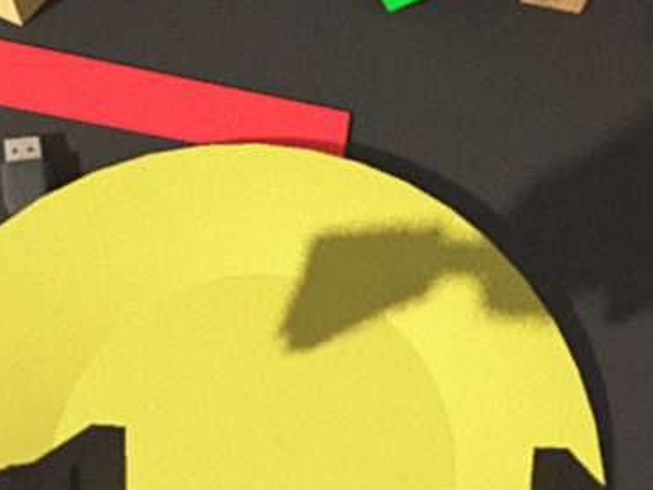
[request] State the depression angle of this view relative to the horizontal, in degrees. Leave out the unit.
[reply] 60
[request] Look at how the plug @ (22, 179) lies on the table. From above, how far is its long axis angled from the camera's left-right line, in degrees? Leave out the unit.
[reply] 75
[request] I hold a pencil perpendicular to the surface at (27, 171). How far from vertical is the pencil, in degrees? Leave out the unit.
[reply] 0
